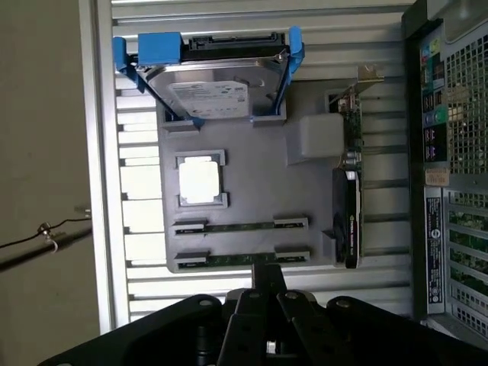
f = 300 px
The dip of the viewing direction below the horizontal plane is 89 degrees.
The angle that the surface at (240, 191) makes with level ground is 0 degrees.
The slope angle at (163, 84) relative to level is 87 degrees.
